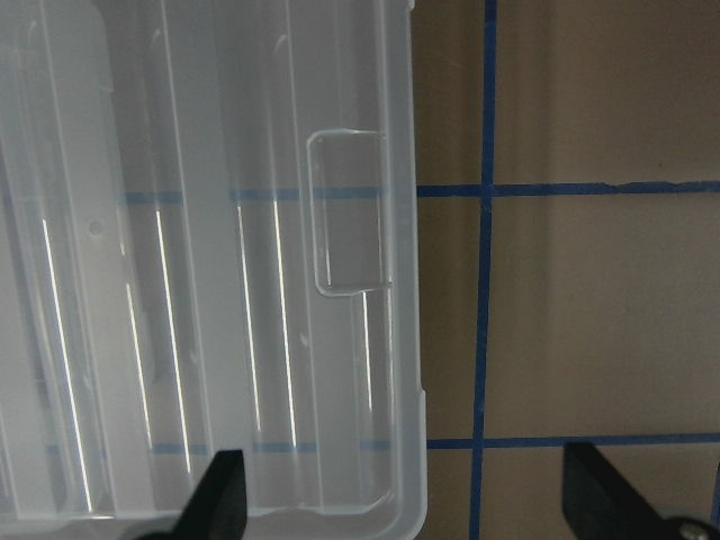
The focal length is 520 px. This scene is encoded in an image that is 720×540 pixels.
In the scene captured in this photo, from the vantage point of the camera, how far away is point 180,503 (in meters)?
0.423

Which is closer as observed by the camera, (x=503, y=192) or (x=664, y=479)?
(x=503, y=192)

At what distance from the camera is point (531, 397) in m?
0.495

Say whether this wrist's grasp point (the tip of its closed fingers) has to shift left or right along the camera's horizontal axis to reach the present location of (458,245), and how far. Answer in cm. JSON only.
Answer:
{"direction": "right", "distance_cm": 7.4}

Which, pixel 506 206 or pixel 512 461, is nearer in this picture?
pixel 506 206

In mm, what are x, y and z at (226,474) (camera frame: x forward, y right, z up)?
(131, -34, -51)

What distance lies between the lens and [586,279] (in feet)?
1.551

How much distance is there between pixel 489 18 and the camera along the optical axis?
0.430 meters

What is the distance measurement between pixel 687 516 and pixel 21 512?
0.594 meters

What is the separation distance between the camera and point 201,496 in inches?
4.72

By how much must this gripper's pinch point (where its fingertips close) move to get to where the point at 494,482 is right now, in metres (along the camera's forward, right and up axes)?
(0.352, 0.118, -0.150)

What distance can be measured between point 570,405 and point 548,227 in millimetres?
173

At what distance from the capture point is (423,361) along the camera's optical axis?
0.488 m

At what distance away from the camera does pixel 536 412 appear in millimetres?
498

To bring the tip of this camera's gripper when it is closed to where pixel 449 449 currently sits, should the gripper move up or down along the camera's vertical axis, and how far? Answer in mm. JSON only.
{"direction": "down", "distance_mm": 116}

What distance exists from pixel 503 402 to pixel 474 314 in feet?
0.301

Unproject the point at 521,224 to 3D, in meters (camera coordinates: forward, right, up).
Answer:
(0.463, 0.141, 0.040)

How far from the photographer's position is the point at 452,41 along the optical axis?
43.3cm

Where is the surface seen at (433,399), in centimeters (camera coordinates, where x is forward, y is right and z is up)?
(49.6, 6.7, -12.3)

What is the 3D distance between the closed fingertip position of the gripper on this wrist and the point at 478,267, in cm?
32.9

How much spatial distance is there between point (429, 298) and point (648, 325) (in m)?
0.205

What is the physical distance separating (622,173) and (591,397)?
209 mm

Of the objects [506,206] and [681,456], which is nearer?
[506,206]

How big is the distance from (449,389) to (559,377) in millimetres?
104

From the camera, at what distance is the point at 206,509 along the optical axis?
11.6 cm
